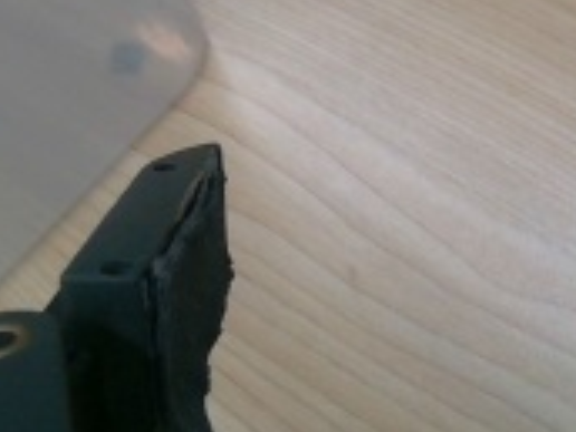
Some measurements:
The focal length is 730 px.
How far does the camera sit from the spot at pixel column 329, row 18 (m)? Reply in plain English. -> The camera is separated from the spot at pixel column 329, row 18 by 0.238 meters.
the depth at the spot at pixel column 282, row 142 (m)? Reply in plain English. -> The camera is separated from the spot at pixel column 282, row 142 by 0.221 meters.
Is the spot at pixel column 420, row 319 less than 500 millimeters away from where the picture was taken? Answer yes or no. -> yes
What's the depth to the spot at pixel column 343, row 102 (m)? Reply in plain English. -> Measured from the camera, the spot at pixel column 343, row 102 is 0.224 meters away.
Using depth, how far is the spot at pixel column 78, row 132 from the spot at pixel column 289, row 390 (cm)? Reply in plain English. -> The Euclidean distance from the spot at pixel column 78, row 132 to the spot at pixel column 289, row 390 measures 9.1 centimeters.
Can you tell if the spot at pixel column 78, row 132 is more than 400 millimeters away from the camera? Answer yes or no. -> no
